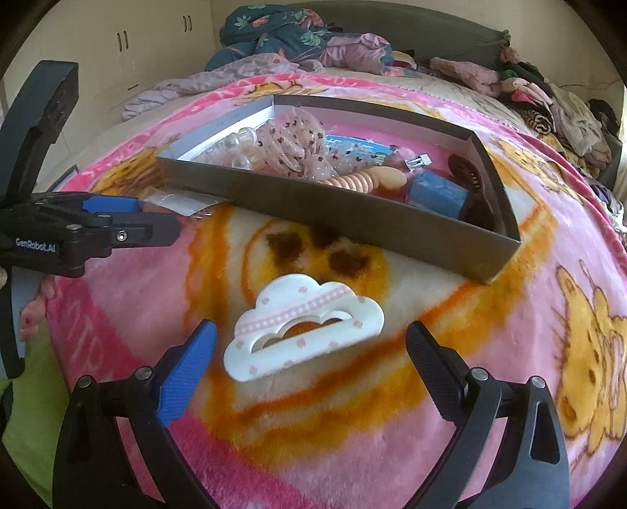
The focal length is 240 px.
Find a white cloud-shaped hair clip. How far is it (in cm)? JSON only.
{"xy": [306, 333], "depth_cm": 10.4}
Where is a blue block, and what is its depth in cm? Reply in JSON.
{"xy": [435, 192], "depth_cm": 15.0}
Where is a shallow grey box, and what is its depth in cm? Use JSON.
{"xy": [353, 212], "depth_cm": 13.8}
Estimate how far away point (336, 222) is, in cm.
15.2
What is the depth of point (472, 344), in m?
0.107
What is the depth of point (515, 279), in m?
0.127
